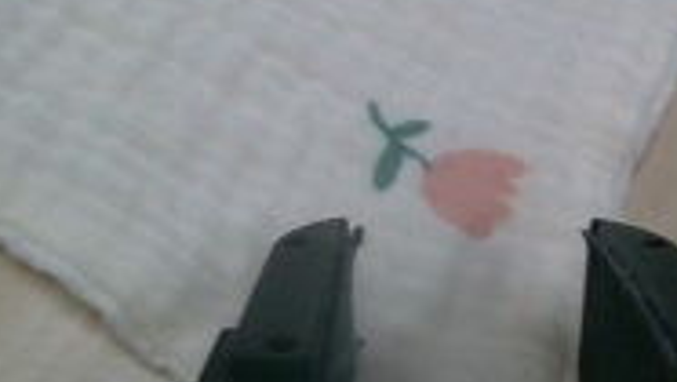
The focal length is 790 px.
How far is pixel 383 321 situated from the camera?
0.357ft

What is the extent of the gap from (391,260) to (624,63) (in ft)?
0.20

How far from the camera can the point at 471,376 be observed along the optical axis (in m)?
0.11

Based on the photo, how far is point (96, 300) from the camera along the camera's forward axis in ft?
0.36

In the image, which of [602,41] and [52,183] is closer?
[52,183]

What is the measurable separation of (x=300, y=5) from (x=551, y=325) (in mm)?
73

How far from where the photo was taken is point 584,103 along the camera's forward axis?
0.14 metres

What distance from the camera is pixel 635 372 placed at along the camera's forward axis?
0.08 m

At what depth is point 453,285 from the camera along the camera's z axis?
4.64 inches

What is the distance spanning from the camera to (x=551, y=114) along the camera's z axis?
136mm

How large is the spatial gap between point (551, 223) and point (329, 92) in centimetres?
4.2

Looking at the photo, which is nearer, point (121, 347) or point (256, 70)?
point (121, 347)

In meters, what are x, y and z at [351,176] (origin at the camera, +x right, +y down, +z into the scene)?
(0.002, -0.002, 0.125)

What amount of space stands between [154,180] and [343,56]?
0.129ft

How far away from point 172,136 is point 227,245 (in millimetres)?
20

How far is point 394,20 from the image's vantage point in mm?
142

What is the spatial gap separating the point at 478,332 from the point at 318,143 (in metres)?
0.04

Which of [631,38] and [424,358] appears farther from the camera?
[631,38]

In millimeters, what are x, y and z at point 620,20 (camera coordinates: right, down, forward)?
(54, -33, 149)

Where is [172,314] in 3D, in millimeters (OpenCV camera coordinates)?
(-23, 17, 111)

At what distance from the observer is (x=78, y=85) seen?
127 millimetres
